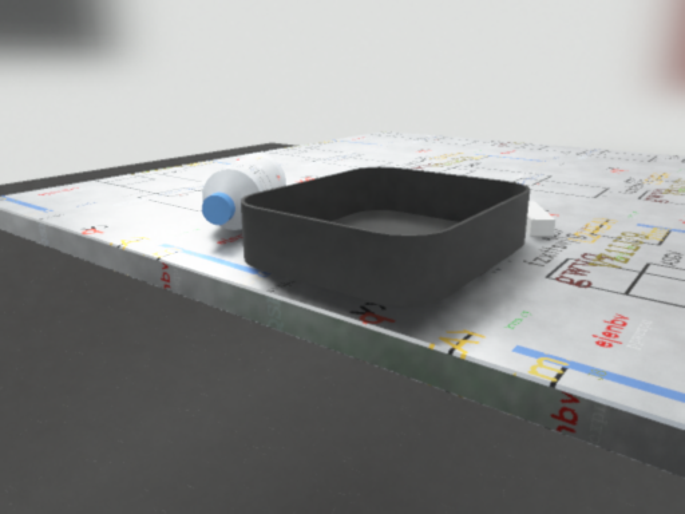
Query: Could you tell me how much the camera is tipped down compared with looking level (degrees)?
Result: 19
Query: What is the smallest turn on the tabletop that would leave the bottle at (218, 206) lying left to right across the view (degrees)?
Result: 81
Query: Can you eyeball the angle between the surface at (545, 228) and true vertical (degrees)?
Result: 0
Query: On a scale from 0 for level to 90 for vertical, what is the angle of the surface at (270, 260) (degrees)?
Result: 90
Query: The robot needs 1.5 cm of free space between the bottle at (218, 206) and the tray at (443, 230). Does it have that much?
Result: Yes
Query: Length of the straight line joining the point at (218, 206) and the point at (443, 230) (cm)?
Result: 23.9
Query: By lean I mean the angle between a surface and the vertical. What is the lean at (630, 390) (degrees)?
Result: 90
